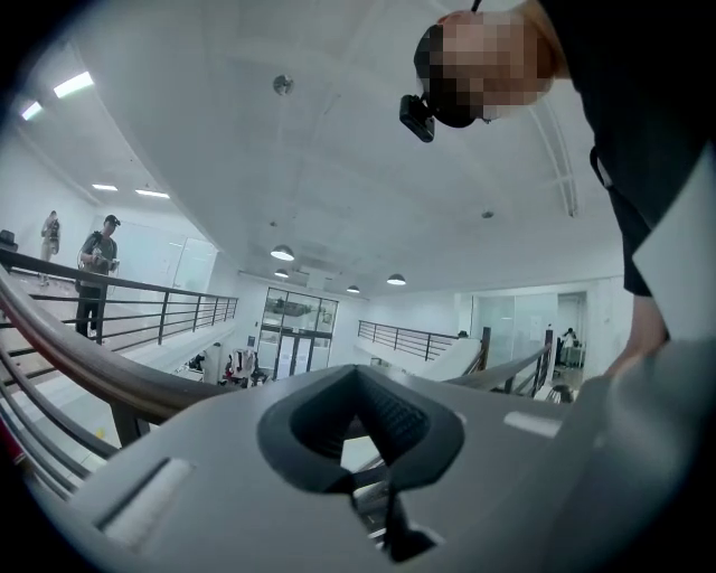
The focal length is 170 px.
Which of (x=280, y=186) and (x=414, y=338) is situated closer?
(x=280, y=186)

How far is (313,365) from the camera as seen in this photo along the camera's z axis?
728.9 centimetres

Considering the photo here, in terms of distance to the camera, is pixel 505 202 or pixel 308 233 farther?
pixel 308 233

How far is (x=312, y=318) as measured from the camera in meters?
7.480

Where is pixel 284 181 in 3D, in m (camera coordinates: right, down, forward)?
(-1.348, -1.996, 2.803)

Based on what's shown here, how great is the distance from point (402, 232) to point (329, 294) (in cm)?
481.2

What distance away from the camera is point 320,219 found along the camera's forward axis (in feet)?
13.050

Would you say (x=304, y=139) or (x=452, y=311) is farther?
(x=452, y=311)

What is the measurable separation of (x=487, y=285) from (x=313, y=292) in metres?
6.405

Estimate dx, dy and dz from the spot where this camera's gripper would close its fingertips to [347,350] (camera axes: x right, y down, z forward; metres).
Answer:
(-0.382, 3.044, 7.630)

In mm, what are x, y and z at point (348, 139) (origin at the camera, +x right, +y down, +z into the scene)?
(-92, -2022, 1898)

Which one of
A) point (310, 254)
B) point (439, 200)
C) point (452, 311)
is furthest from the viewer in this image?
point (310, 254)

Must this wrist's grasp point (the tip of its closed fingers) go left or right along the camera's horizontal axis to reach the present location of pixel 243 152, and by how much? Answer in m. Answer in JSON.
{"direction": "left", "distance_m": 1.894}

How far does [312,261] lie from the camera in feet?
22.301

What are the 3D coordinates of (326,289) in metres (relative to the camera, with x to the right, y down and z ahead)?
(-1.339, 0.155, 7.688)

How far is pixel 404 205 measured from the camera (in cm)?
305.0

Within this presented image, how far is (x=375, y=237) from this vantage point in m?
4.454

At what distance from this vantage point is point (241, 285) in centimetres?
591.6

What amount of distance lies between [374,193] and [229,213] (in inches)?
121.56

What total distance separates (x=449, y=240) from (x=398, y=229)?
1328mm

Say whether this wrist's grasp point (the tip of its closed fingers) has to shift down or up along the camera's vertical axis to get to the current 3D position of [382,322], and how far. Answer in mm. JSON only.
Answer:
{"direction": "down", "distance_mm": 1448}

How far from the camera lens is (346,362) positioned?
7.650 m

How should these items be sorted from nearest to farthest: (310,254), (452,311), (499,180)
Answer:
(499,180) → (452,311) → (310,254)

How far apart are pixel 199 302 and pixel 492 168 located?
5673 millimetres

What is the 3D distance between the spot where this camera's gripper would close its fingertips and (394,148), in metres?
2.729

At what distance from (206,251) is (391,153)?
14.882ft

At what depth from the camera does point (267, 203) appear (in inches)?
136.73
